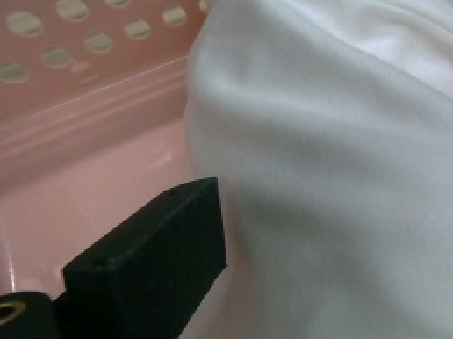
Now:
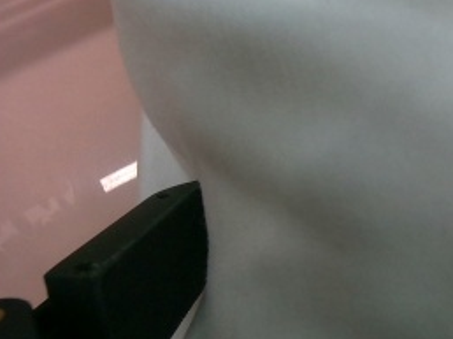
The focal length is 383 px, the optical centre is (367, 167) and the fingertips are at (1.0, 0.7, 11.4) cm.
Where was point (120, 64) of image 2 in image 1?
[171, 150]
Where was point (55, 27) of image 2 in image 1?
[126, 122]
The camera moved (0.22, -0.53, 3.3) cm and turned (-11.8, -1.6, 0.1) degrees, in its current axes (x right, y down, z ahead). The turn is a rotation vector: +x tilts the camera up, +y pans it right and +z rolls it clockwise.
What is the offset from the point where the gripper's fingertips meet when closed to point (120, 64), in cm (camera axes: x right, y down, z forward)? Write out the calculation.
Same point in image 1: (171, 150)
Lens distortion: small
Without the rotation = (171, 150) rotated by (11.8, 1.6, -0.1) degrees = (178, 70)
Parallax in x = 178 - 120 = 58 px
Pixels from centre = 178 - 367 = -189 px
Depth = (focal length · move right - pixels from centre · move ahead) / parallax = (383 · 0.22 - (-189) · 3.3) / 58 = (84.26 - (-623.7)) / 58 = 707.96 / 58 = 12.2 cm
Right of the camera = (x - centre x) · depth / focal length = (120 - 367) · 12.2 / 383 = -7.9 cm
Down from the camera = (y - centre y) · depth / focal length = (64 - 167) · 12.2 / 383 = -3.3 cm
Offset = (right, down, depth) - fingertips = (-7.9, -3.3, 12.2) - (1.0, 0.7, 11.4) = (-8.9, -4.0, 0.8) cm
If I closed now, would that point be between the fingertips? no
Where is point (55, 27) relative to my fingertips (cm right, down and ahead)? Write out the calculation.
Same point in image 1: (126, 122)
Lens distortion: small
Without the rotation = (126, 122) rotated by (11.8, 1.6, -0.1) degrees = (130, 41)
Parallax in x = 130 - 55 = 75 px
Pixels from centre = 130 - 367 = -237 px
Depth = (focal length · move right - pixels from centre · move ahead) / parallax = (383 · 0.22 - (-237) · 3.3) / 75 = (84.26 - (-782.1)) / 75 = 866.36 / 75 = 11.6 cm
Right of the camera ≈ -9.6 cm
Down from the camera ≈ -4.3 cm
Offset = (right, down, depth) - fingertips = (-9.6, -4.3, 11.6) - (1.0, 0.7, 11.4) = (-10.6, -5.0, 0.2) cm
If I closed now, would that point be between the fingertips? no
